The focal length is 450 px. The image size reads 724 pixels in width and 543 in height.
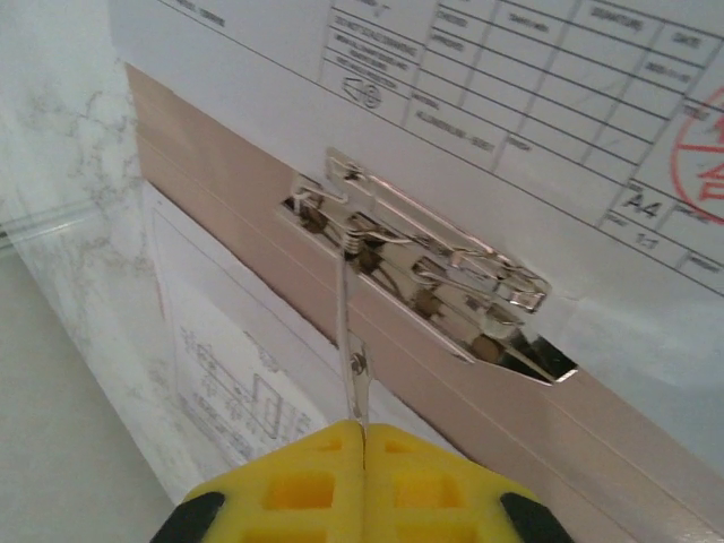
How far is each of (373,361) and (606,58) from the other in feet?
0.359

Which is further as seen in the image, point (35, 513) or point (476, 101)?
point (35, 513)

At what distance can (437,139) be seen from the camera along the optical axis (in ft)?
0.341

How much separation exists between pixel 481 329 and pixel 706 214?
0.055 meters

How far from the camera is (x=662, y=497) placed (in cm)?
10.3

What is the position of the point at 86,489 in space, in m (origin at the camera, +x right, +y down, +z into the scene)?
(-0.402, 0.312, 0.643)

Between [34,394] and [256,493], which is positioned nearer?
[256,493]

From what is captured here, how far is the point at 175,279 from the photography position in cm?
25.1

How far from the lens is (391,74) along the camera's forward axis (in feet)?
0.343

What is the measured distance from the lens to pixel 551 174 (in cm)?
9.0

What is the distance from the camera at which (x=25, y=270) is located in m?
0.691

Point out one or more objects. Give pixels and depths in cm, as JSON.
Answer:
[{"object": "folder", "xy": [226, 181], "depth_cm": 17.2}]

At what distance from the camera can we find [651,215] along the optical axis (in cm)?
8.1

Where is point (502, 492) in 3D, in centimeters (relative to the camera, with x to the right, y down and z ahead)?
(2.0, 3.1, 6.3)

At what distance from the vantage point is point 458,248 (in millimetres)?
110

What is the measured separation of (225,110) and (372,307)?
8.5 cm

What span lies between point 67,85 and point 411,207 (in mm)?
234
